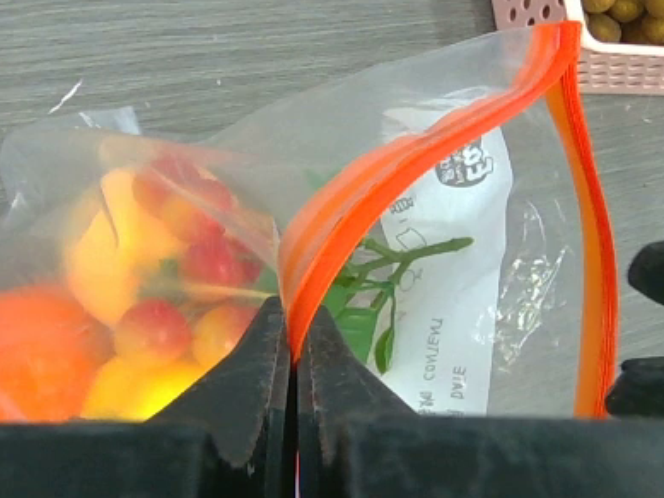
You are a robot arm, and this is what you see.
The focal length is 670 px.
What's the depth of the point at 390,0 in this frame?
[1] 16.8 inches [2] 8.2 inches [3] 34.2 inches
1
Camera-to-point at 582,60 range?
[1] 15.4 inches [2] 32.8 inches
1
Checking: how far is the point at 173,26 from my camera right now?
[1] 7.0 inches [2] 14.6 inches [3] 3.4 inches [4] 30.3 inches
2
For the log: distance between the point at 582,60 and the point at 212,101?
[1] 8.5 inches [2] 16.2 inches
1
Quick one: depth of the point at 87,164?
[1] 6.5 inches [2] 13.1 inches [3] 3.2 inches
2
what's the real distance the point at 173,26 to the point at 87,164
[1] 2.1 inches [2] 1.1 inches [3] 3.8 inches
3
Need to know the nearer one: the point at 193,422 or the point at 248,108.
[1] the point at 248,108 [2] the point at 193,422
2
